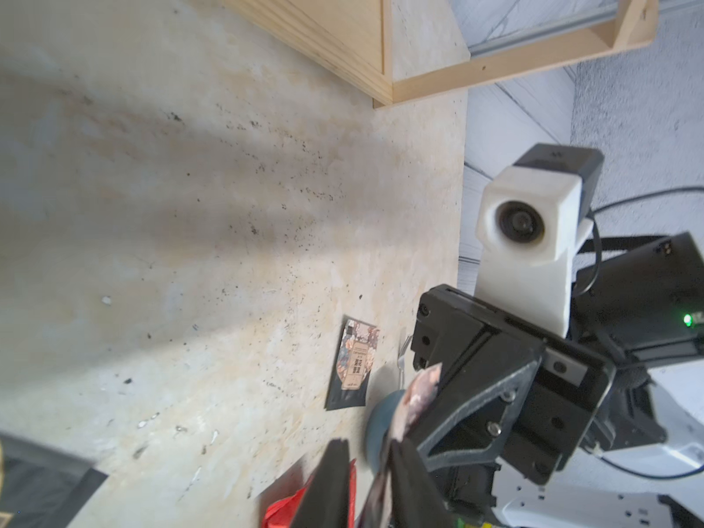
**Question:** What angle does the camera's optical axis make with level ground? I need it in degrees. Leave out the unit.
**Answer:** 33

